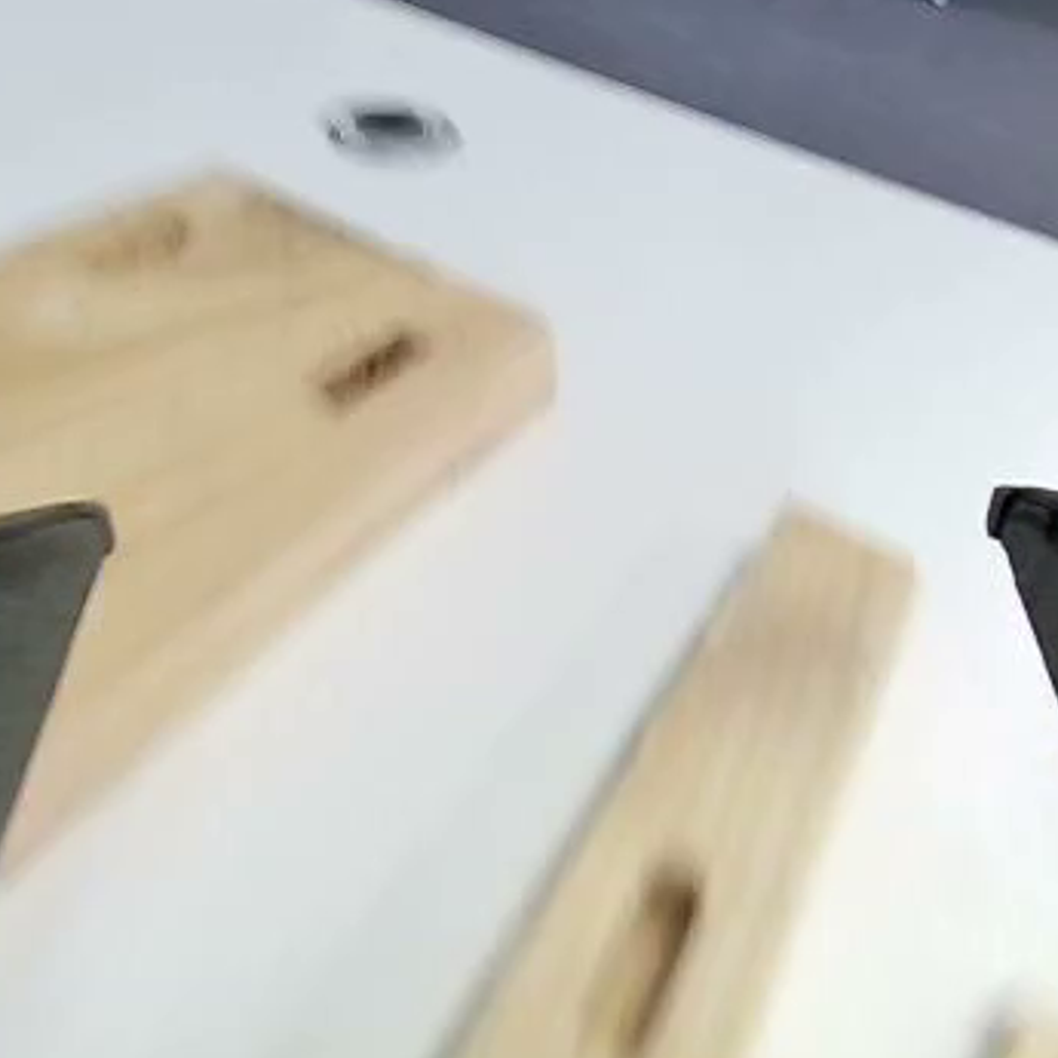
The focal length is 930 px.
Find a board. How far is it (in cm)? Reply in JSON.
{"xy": [795, 617], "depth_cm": 19.1}
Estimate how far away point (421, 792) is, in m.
0.18
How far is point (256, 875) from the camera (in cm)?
16.3
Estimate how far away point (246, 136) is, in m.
0.37
